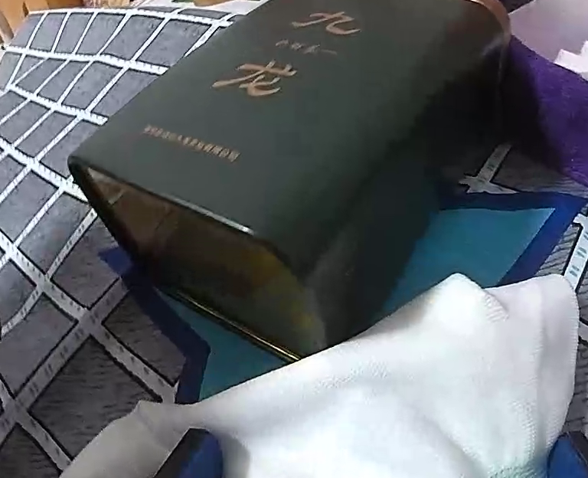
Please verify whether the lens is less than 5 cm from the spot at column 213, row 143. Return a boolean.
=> false
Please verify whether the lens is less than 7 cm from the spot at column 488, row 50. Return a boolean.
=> false
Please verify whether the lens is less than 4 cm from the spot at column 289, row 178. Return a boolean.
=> false
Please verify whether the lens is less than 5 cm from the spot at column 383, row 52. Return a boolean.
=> false
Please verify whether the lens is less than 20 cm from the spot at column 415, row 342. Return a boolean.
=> true
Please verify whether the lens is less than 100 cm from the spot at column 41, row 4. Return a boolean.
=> true
